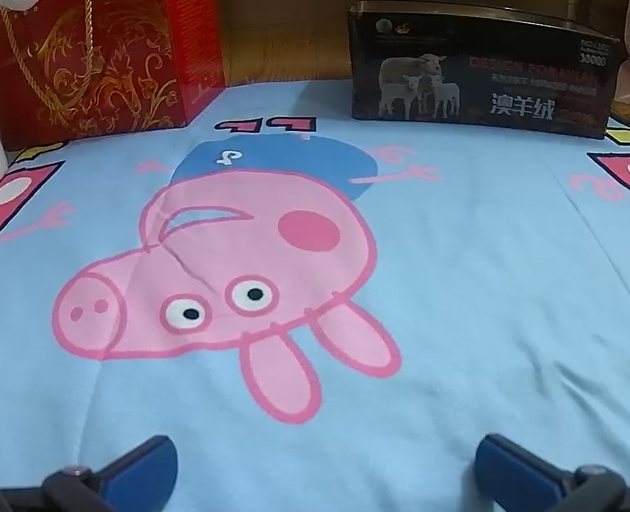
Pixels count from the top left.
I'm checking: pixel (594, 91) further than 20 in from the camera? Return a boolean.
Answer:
False
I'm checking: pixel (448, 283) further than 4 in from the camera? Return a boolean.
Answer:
True
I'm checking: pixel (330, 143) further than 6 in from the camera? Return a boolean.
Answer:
True
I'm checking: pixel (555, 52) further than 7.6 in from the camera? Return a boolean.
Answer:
True
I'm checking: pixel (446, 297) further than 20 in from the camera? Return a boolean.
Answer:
False
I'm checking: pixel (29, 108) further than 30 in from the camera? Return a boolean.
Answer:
False
